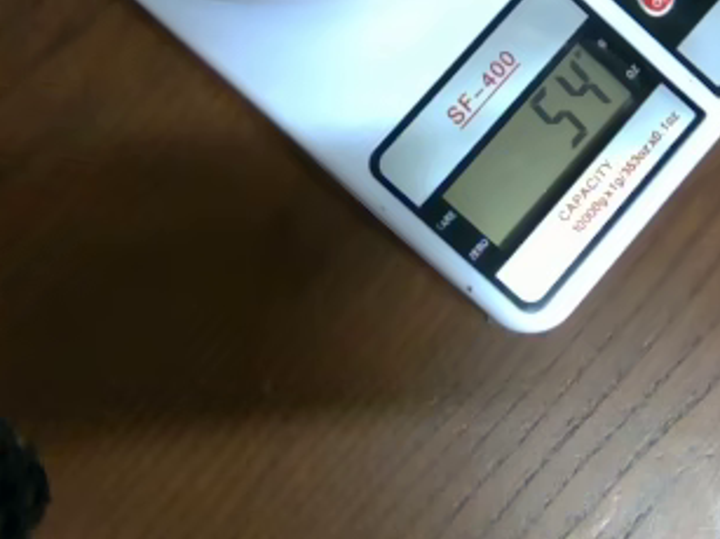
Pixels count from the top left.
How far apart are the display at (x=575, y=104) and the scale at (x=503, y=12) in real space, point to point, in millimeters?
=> 29 millimeters
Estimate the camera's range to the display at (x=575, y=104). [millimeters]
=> 187 millimeters
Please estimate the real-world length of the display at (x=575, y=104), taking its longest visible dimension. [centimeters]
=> 5.0 centimeters
